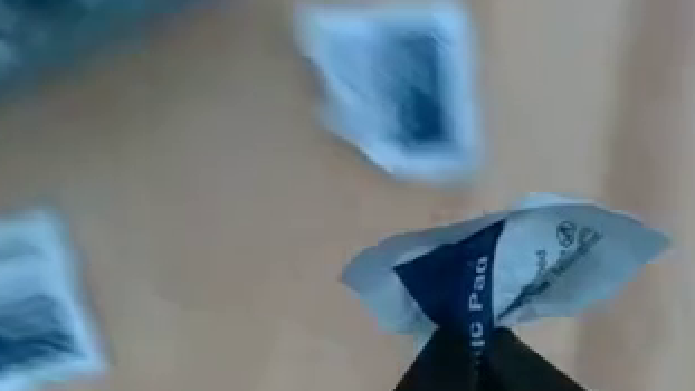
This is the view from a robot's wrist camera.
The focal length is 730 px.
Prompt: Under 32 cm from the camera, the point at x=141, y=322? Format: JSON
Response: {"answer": true}

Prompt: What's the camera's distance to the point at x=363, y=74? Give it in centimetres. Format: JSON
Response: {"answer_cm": 20.0}

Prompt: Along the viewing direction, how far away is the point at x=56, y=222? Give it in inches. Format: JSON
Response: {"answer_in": 7.8}

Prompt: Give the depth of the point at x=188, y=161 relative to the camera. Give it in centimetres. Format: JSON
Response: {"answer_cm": 20.0}

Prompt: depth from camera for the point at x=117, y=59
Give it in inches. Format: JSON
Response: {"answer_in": 7.8}

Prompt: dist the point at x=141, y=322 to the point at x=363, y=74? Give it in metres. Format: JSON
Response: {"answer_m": 0.091}

